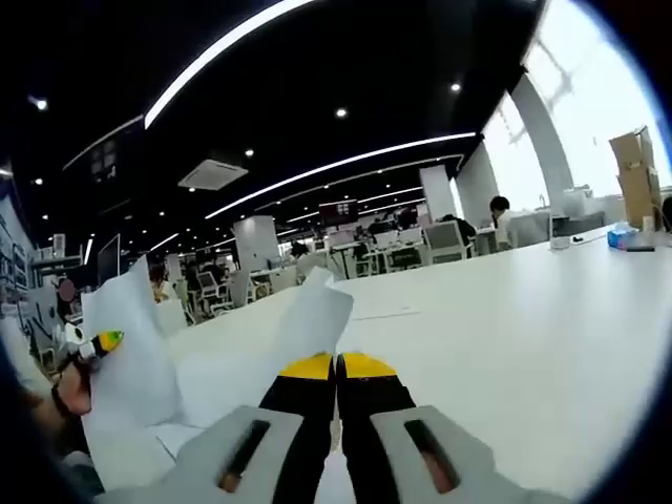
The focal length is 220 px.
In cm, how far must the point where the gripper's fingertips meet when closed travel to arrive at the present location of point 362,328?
31.5

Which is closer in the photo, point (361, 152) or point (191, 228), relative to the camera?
point (361, 152)

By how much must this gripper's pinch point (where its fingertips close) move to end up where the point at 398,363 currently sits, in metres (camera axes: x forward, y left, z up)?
(0.139, -0.073, -0.090)

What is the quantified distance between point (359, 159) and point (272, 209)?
2320 mm

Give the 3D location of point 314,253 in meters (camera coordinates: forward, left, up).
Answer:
(3.624, 0.351, 0.043)

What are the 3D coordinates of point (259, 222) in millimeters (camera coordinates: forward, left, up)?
(4728, 1697, 762)

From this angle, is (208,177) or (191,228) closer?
(208,177)

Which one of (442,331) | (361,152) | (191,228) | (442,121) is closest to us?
(442,331)

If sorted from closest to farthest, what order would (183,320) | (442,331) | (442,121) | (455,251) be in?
(442,331) < (183,320) < (455,251) < (442,121)

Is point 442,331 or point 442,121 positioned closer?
point 442,331

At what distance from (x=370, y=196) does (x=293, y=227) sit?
6.171 ft

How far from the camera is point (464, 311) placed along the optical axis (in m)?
0.371

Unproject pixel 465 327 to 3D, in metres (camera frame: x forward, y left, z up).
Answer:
(0.309, -0.213, -0.117)

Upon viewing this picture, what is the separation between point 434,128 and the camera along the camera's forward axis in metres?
2.996

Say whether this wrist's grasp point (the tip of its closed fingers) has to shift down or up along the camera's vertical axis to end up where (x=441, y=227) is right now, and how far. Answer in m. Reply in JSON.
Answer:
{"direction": "up", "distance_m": 0.357}

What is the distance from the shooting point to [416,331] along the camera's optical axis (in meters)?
0.353

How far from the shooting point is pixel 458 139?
3352 mm

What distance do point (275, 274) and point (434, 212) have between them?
3.552m

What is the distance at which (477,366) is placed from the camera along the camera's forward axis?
200 mm

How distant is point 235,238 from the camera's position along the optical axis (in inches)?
181.96

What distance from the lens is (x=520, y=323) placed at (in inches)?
9.59

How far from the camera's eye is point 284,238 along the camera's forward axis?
4.859 meters

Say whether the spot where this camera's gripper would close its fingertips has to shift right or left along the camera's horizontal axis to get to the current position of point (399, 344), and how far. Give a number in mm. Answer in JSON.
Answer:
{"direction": "right", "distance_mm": 88}

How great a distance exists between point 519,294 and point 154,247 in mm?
6221

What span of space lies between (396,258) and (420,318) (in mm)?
2947

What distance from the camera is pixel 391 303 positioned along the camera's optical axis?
21.43 inches

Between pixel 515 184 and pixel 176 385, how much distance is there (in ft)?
12.665
